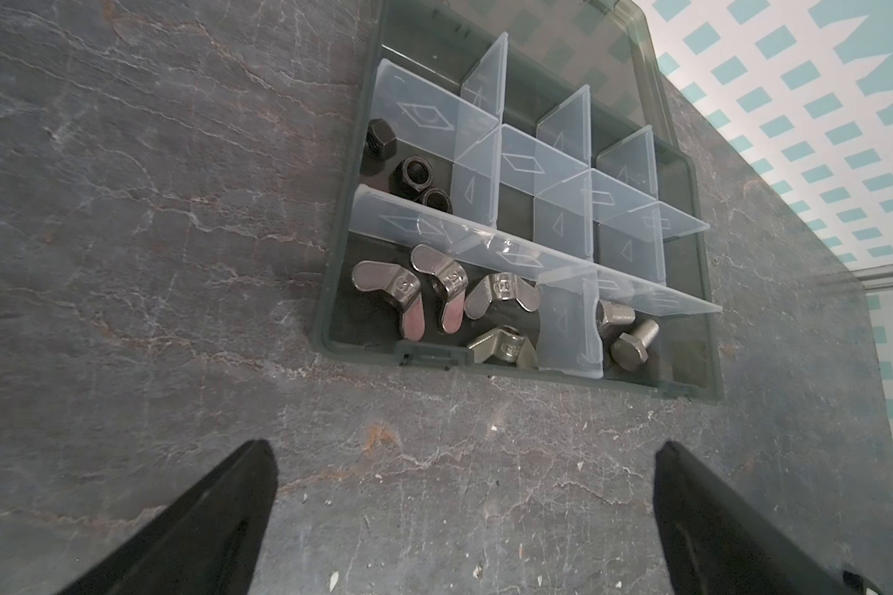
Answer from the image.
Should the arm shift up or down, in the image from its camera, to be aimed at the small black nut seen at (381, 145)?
Up.

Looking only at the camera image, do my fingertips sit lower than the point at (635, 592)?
No.

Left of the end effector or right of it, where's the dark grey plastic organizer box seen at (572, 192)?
Right.

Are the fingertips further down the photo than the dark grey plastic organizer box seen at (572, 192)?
Yes.

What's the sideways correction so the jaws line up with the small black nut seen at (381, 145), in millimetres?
Left by 42 mm.

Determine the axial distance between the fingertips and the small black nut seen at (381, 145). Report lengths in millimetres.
161 mm.

